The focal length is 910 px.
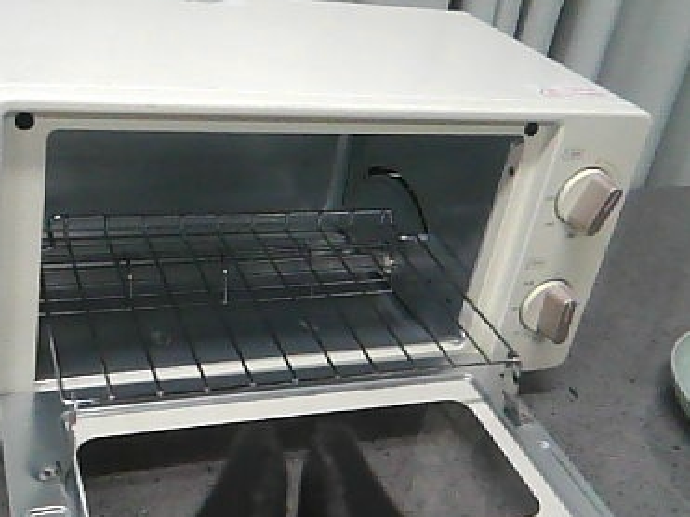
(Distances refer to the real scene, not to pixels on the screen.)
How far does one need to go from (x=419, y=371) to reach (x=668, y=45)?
21.66 inches

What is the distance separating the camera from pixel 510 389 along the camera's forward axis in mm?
546

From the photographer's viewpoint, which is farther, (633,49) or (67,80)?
(633,49)

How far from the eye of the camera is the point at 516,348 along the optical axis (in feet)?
1.810

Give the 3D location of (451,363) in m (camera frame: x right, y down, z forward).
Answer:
(0.062, 0.062, 0.547)

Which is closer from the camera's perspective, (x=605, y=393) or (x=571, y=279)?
(x=571, y=279)

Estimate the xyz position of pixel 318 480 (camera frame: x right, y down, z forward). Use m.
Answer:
(-0.003, 0.023, 0.096)

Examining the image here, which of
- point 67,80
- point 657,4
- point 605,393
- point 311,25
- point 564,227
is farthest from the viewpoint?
point 657,4

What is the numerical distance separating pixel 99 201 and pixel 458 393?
10.41 inches

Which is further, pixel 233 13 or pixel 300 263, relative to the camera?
pixel 300 263

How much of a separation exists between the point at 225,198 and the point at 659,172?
22.31 inches

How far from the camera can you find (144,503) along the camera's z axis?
0.459 m

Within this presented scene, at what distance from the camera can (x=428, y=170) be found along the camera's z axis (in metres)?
0.609

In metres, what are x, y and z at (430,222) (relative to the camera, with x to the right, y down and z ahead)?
(0.057, -0.024, 0.612)

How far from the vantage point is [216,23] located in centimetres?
52.5

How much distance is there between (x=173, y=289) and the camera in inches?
22.42

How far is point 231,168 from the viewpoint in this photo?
64.2 cm

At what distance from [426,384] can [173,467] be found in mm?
151

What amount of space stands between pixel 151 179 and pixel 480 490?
291 millimetres

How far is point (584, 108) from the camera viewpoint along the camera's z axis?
49.2 centimetres

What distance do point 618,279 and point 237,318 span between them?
38.0 cm

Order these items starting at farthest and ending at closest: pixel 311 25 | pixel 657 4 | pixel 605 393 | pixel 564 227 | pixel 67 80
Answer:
pixel 657 4
pixel 605 393
pixel 311 25
pixel 564 227
pixel 67 80

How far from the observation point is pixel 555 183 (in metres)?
0.500
